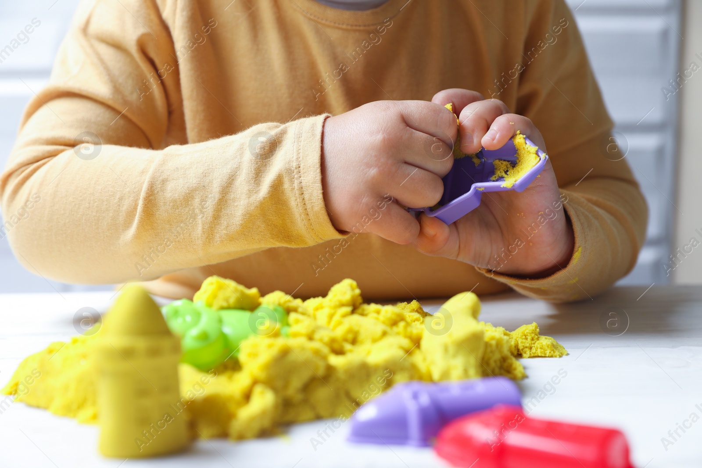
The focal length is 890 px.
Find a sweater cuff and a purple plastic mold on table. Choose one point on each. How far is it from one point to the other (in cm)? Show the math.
Sweater cuff: at (312, 178), depth: about 45.4 cm
Purple plastic mold on table: at (427, 409), depth: about 34.5 cm
Offset across the image: about 10.8 cm
Depth offset = 45.4 - 34.5 = 10.9 cm
Distance = sqrt(offset across the image^2 + depth offset^2) = sqrt(10.8^2 + 10.9^2) = 15.3 cm
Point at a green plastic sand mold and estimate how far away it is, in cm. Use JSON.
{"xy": [219, 330], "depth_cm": 38.5}
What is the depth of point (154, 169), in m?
0.495
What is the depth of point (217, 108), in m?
0.603
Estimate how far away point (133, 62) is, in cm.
57.4
